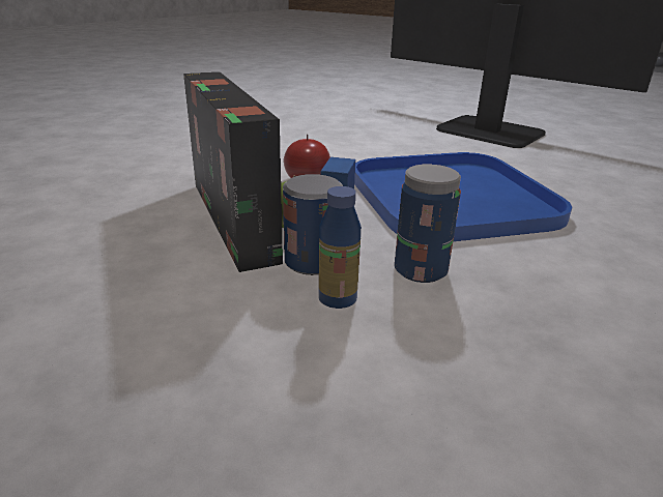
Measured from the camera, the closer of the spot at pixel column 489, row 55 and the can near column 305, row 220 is the can near column 305, row 220.
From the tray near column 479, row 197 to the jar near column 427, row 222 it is 32.3 centimetres.
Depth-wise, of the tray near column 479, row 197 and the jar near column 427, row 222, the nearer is the jar.
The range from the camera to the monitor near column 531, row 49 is 111.5 centimetres.
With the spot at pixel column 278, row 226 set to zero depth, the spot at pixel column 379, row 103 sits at 85.1 centimetres.
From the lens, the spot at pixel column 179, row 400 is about 45.6 centimetres away.
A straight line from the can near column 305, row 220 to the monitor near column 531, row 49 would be 79.5 centimetres long.
